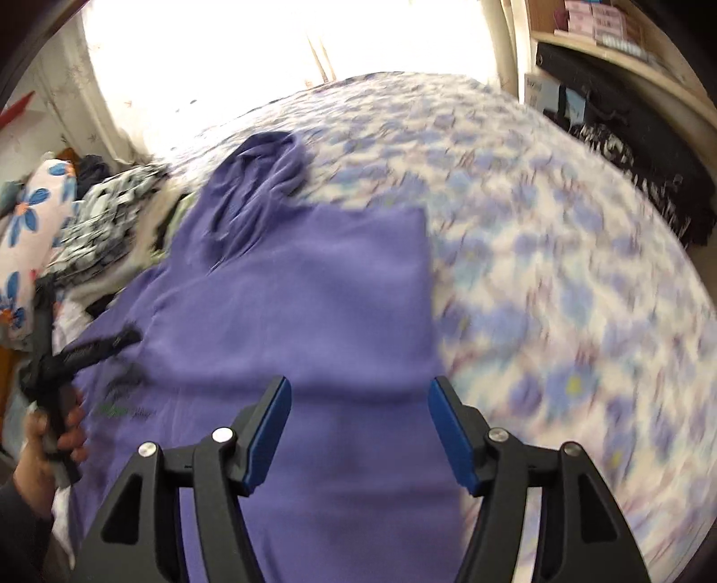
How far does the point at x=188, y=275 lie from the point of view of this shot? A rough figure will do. 13 in
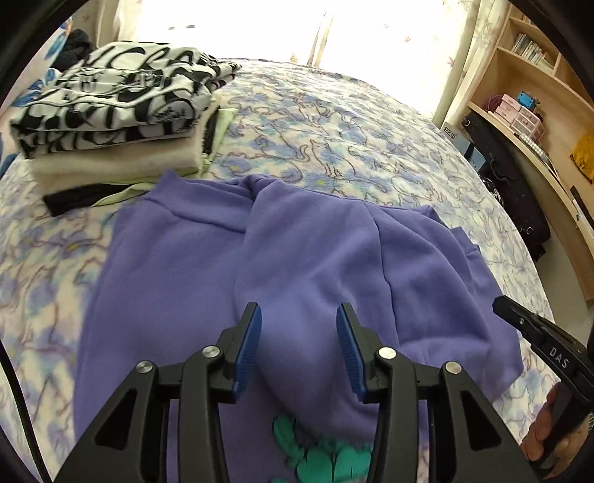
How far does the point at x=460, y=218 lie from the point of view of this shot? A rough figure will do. 15 in
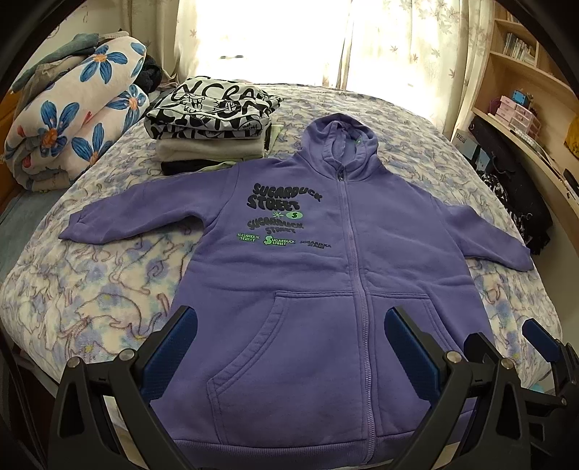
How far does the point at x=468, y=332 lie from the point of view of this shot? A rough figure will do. 9 in
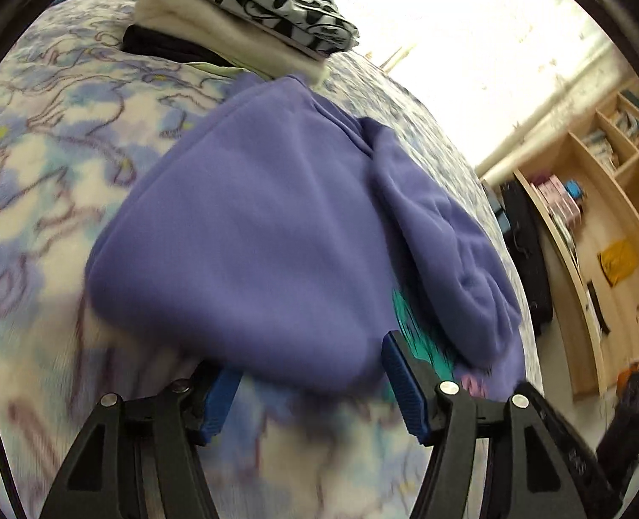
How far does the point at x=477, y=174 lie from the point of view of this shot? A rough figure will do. 49 in
